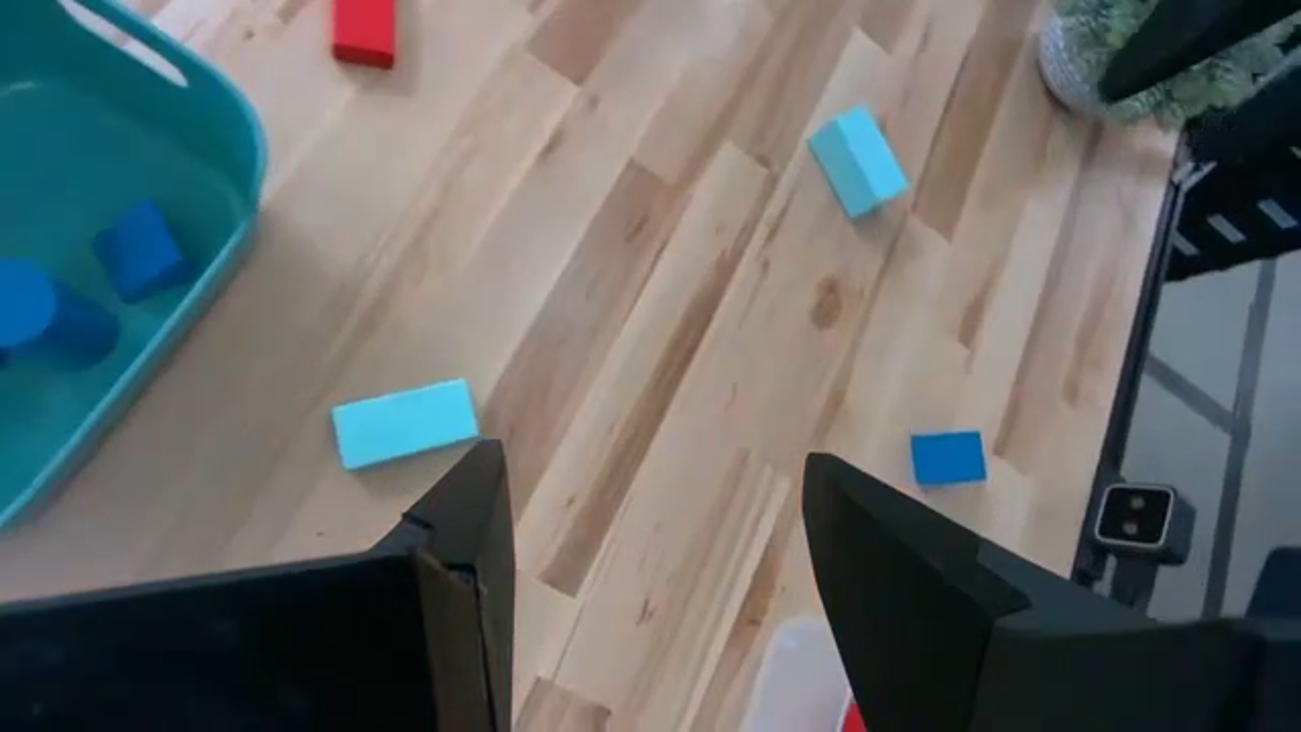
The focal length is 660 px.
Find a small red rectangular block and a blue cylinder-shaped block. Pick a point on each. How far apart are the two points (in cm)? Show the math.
Small red rectangular block: pixel (358, 39), depth ≈ 32.5 cm
Blue cylinder-shaped block: pixel (55, 328), depth ≈ 22.9 cm
Gap in the image plane ≈ 16.3 cm
Depth gap = 32.5 - 22.9 = 9.6 cm
Distance = √(gap in the image plane² + depth gap²) = √(16.3² + 9.6²) = 18.9 cm
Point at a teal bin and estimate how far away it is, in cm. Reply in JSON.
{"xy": [129, 125], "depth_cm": 29.1}
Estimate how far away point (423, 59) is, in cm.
35.0
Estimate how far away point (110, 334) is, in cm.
27.4
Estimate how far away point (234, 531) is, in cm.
28.7
